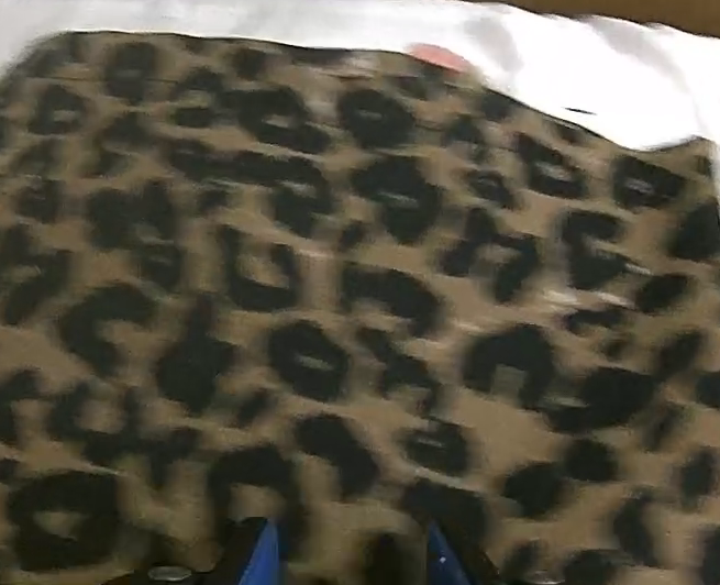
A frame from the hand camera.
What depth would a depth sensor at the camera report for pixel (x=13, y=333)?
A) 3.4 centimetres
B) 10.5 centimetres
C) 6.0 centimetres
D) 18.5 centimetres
D
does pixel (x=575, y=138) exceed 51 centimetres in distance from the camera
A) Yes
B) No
B
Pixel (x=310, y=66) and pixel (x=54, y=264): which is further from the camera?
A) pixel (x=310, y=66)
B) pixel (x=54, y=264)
A
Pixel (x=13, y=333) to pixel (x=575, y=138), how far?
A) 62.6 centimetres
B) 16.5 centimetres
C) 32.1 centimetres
B
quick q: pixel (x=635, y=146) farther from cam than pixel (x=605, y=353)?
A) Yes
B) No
A
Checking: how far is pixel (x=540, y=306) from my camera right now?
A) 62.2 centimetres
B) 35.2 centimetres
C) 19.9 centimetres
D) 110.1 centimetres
C
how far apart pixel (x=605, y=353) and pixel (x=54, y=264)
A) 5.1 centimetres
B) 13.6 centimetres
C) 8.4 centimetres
B
